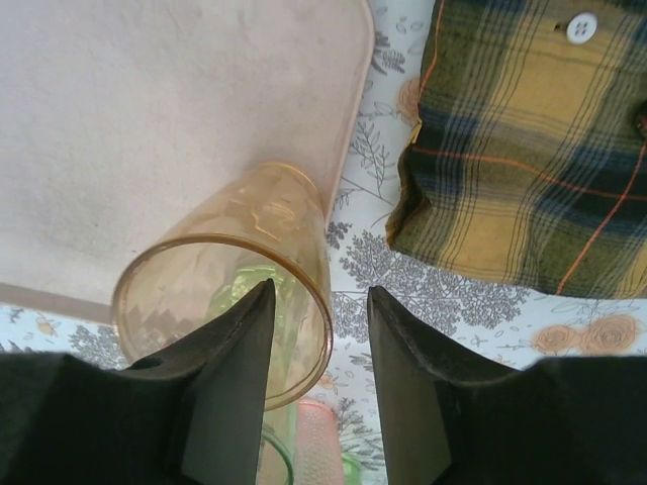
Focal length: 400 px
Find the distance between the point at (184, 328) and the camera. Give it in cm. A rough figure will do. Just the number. 16
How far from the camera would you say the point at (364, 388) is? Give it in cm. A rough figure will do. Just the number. 35
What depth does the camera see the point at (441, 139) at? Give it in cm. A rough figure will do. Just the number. 22
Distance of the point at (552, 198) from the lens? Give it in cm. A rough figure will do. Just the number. 24
